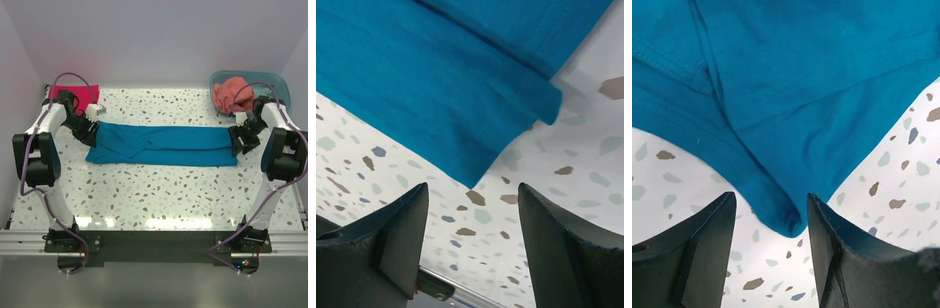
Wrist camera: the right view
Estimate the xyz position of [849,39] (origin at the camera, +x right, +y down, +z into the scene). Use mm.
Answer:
(44, -81, 175)

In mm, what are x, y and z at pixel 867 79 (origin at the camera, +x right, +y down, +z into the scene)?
(62, -57, 190)

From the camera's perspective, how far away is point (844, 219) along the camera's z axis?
10.1 centimetres

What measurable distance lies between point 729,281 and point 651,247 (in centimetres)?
19.4

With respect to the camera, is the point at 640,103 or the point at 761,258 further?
the point at 761,258

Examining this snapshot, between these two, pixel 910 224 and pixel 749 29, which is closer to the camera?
pixel 749 29

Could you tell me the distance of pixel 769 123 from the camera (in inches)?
7.44

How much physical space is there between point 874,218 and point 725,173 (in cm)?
16.0

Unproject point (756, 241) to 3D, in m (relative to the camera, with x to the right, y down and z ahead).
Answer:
(-0.028, 0.081, 0.230)

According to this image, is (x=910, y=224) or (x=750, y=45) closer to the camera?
(x=750, y=45)

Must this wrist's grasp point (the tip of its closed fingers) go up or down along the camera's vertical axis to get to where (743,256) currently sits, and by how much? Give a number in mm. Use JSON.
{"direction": "down", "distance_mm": 70}

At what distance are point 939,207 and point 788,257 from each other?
17.6 cm

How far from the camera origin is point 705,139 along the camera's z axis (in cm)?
18.4

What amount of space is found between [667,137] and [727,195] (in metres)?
0.075

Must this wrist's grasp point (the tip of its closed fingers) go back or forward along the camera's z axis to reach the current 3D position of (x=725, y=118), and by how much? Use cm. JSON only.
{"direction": "forward", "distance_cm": 3.4}

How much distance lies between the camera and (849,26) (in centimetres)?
17.3

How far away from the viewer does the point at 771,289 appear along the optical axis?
0.255 metres

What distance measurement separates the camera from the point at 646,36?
5.66 inches

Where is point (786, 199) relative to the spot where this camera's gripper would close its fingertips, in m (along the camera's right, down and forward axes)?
(0.010, 0.014, 0.068)

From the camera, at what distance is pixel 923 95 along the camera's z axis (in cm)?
22.1

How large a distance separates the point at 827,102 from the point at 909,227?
179 mm

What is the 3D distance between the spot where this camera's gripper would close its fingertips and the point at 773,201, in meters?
0.068

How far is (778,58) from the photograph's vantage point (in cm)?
16.8

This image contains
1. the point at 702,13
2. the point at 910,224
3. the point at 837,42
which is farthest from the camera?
the point at 910,224

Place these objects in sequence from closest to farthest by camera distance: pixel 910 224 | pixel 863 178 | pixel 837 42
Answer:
pixel 837 42 < pixel 863 178 < pixel 910 224

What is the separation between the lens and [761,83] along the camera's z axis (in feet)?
0.555

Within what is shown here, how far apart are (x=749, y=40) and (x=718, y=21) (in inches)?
0.83
